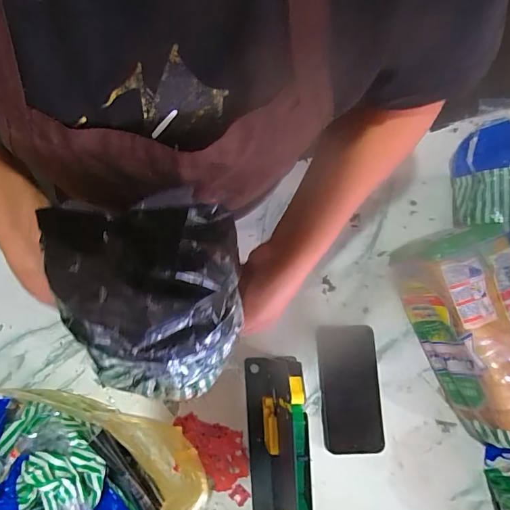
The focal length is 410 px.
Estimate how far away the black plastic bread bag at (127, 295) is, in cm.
29.1
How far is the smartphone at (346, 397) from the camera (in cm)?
55.9
